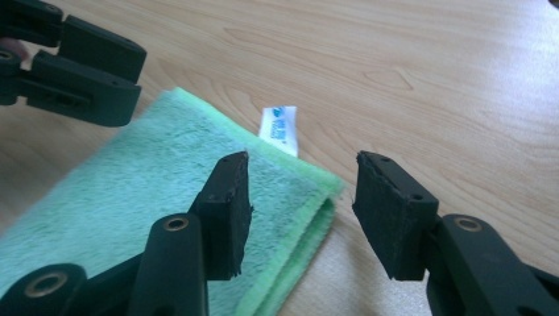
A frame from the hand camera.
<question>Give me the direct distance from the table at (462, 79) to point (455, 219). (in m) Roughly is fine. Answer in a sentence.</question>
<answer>The distance of the table at (462, 79) from point (455, 219) is about 0.14 m.</answer>
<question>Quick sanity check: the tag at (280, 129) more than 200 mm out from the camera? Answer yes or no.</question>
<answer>no</answer>
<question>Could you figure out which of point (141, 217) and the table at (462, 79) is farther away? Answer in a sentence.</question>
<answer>Out of point (141, 217) and the table at (462, 79), the one further from the camera is the table at (462, 79).</answer>
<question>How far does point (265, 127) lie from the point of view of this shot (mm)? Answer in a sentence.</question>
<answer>From the viewpoint of this photo, point (265, 127) is 154 mm away.</answer>
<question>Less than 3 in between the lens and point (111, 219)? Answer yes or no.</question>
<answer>no</answer>
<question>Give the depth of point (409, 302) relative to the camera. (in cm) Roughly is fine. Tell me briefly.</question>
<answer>Point (409, 302) appears at a camera distance of 11 cm.</answer>
